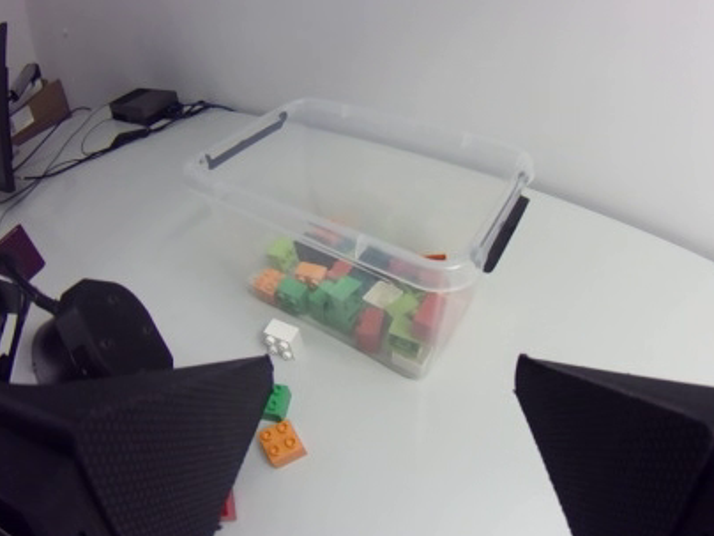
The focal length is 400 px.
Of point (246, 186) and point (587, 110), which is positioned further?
point (587, 110)

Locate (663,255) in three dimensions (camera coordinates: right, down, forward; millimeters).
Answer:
(450, -17, 469)

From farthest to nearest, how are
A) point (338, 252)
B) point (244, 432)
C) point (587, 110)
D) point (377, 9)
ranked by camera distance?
1. point (377, 9)
2. point (587, 110)
3. point (338, 252)
4. point (244, 432)

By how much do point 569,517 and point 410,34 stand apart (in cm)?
65.9

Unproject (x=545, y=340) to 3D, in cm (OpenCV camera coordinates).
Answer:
(20.0, 7.9, 39.2)

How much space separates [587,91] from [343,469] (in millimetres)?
562

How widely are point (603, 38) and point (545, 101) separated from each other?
0.454ft

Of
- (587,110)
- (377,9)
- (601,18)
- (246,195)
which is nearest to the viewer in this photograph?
(246,195)

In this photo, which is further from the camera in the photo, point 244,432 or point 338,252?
point 338,252

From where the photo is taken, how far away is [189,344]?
0.42 m

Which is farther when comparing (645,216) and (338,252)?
(645,216)

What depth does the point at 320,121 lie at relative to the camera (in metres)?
0.44

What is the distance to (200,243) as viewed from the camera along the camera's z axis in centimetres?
54.5

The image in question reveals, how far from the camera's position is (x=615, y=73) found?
0.42 meters

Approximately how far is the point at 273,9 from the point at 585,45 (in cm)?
58.1

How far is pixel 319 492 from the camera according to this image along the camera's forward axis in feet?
0.99

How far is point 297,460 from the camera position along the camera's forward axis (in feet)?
1.06

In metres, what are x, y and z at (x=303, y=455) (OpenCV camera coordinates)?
(-0.050, 0.163, 0.324)

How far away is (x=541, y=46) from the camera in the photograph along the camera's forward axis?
462 millimetres

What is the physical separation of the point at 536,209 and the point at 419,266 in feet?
1.33

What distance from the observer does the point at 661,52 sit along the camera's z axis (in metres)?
0.36

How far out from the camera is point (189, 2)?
769 mm

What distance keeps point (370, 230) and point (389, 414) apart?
0.748 ft
